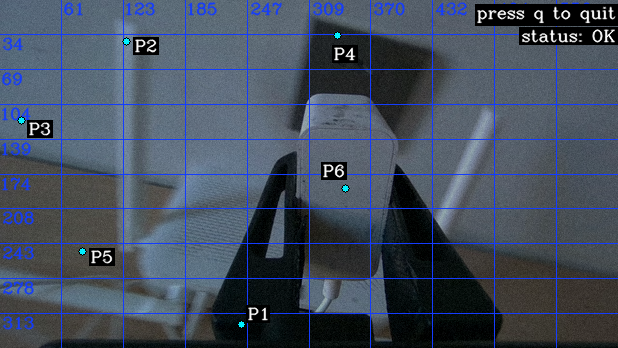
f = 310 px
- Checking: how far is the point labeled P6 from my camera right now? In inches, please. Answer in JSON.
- {"answer_in": 4}
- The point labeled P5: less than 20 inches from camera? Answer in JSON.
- {"answer": true}
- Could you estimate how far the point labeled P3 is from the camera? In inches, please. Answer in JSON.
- {"answer_in": 12}
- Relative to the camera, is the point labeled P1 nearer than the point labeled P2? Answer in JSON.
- {"answer": true}
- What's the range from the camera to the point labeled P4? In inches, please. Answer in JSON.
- {"answer_in": 9}
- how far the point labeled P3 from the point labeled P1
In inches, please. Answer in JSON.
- {"answer_in": 14}
